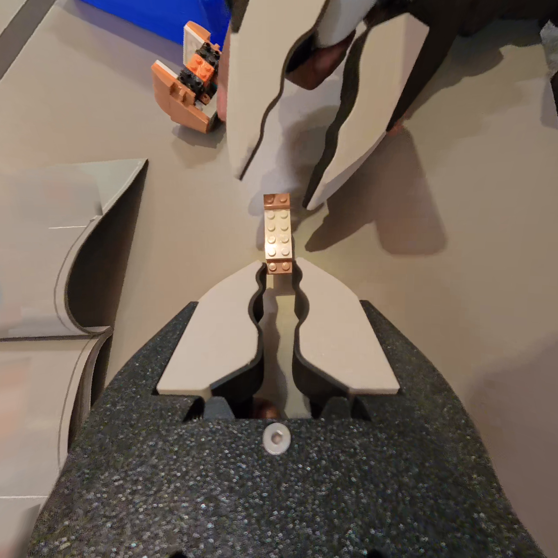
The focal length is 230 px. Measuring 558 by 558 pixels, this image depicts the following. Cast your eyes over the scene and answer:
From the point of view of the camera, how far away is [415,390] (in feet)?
0.21

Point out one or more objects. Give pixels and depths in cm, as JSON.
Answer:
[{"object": "plain beige table", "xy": [452, 302], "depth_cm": 15.7}, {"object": "open instruction booklet", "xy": [75, 241], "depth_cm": 15.0}, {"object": "partly built orange-brown Lego model", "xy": [187, 90], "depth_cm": 18.2}, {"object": "blue box", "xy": [169, 18], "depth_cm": 23.8}]

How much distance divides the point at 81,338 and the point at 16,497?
0.298 ft

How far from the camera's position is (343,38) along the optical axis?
4.95 inches

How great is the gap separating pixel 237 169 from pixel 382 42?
0.09 metres

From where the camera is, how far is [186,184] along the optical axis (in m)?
0.21

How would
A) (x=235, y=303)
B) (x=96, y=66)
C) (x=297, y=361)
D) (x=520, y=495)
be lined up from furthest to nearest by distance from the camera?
(x=96, y=66) → (x=520, y=495) → (x=235, y=303) → (x=297, y=361)

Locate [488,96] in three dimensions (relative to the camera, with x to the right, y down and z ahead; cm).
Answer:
(18.5, -16.1, 20.6)

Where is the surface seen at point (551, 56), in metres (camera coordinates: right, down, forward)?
(0.247, -0.201, 0.212)

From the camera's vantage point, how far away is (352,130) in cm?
11.8

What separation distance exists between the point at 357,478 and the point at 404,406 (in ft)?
0.08

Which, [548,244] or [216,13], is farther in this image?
[216,13]

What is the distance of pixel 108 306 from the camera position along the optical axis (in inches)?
6.97

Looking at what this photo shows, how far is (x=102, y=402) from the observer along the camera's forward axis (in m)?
0.06

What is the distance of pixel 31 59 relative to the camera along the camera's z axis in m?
0.28

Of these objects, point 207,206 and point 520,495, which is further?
point 207,206

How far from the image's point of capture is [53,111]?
0.25 metres

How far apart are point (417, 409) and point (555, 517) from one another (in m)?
0.15
